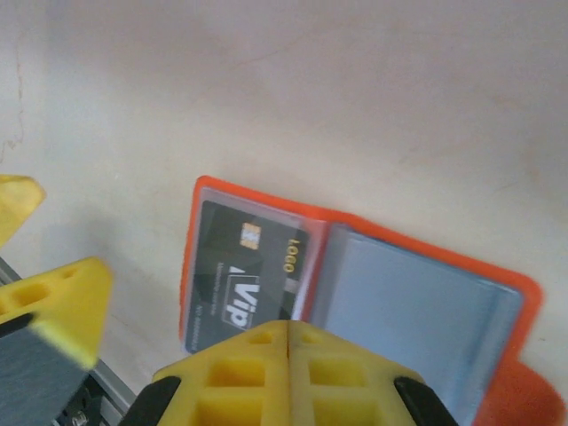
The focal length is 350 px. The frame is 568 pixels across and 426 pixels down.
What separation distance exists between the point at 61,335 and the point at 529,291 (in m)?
0.158

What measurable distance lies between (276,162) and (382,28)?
0.071 metres

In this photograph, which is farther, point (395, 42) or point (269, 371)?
point (395, 42)

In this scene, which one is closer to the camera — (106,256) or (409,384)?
(409,384)

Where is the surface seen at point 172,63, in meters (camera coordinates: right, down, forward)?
(-0.062, -0.085, 0.197)

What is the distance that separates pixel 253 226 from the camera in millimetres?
154

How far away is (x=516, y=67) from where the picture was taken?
0.359 feet

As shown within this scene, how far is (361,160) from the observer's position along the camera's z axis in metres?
0.142

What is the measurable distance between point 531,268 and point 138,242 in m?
0.221

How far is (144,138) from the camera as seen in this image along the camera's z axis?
0.220 metres

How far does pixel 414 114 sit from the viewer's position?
12.8cm

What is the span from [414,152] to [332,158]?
3.4 centimetres

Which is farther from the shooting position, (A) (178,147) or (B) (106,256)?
(B) (106,256)

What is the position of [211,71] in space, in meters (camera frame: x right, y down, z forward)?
(-0.037, -0.074, 0.181)

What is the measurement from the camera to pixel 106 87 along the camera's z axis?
23.7cm

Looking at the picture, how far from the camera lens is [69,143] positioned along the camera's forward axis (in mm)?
276

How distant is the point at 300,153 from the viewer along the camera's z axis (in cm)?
15.8
